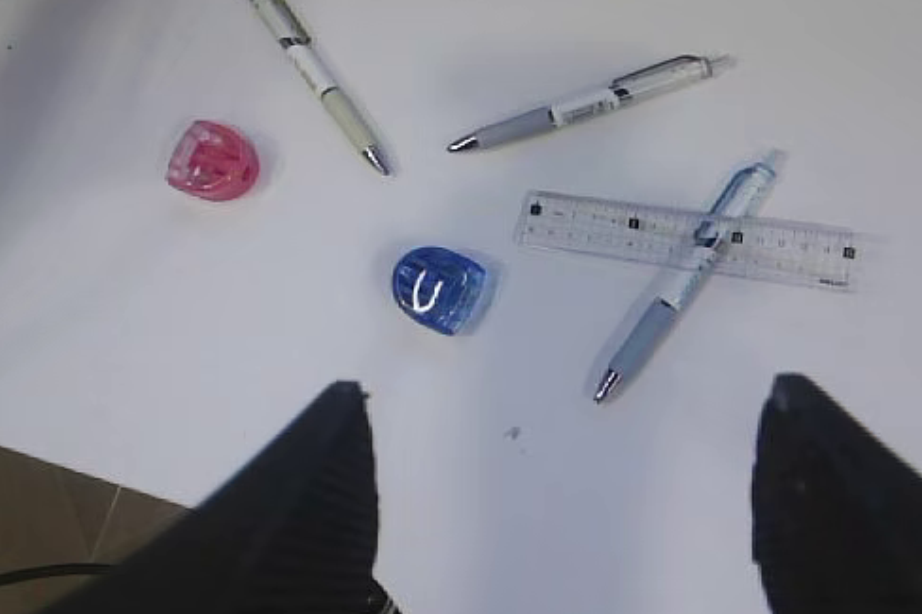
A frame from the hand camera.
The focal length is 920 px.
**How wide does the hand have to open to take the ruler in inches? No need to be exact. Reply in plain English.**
My estimate is 1 inch.

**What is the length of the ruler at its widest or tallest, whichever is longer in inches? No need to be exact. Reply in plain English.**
That's around 6 inches.

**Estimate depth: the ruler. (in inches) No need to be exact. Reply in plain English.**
Somewhere near 17 inches.

